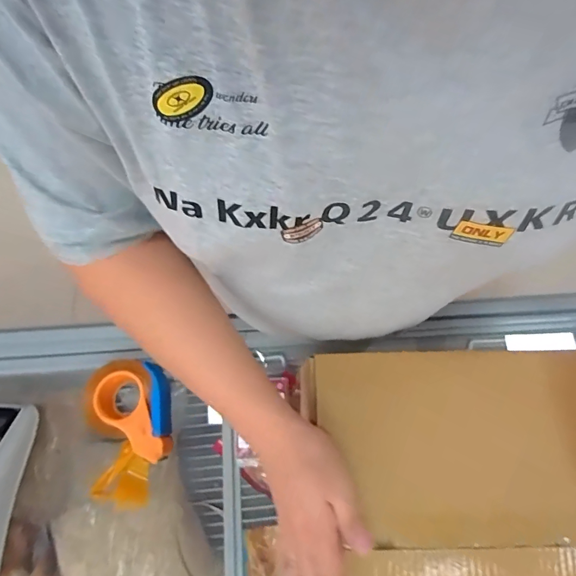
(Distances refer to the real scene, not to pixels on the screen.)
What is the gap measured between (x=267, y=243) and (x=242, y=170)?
0.199 feet

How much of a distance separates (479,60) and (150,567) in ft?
2.744

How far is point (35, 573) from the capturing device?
2.277 feet

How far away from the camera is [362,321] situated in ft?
1.258

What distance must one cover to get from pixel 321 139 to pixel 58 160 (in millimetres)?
169

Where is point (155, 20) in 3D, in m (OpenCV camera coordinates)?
(-0.057, -0.114, 0.172)

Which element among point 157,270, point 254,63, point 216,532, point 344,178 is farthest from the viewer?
point 216,532

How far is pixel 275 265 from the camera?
30.4cm

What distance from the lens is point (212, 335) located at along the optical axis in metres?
0.371

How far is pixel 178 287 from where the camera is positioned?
1.214ft

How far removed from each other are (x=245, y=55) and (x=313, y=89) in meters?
0.034

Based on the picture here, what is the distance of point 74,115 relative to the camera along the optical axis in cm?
22.0

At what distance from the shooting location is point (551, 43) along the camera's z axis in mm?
175

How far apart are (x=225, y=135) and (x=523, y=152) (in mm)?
158

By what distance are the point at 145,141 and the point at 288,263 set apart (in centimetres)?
12.7

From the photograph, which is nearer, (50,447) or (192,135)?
(192,135)

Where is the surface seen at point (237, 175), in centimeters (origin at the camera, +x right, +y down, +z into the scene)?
(-2.8, -6.3, 22.7)

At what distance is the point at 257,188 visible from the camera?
23.2 cm

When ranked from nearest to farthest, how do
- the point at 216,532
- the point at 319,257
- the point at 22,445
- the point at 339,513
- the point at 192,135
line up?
1. the point at 192,135
2. the point at 319,257
3. the point at 339,513
4. the point at 22,445
5. the point at 216,532

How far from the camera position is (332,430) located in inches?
15.36

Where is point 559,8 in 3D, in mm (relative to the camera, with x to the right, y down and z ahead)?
(111, -114, 164)

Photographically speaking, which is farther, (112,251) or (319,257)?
(112,251)

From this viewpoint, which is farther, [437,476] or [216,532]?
[216,532]
